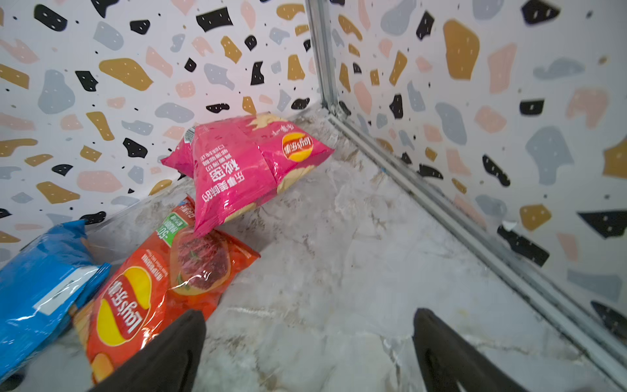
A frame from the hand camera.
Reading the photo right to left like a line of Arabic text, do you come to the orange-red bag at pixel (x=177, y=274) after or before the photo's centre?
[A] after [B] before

A

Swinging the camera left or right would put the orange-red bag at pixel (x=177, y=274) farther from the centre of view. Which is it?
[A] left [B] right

B

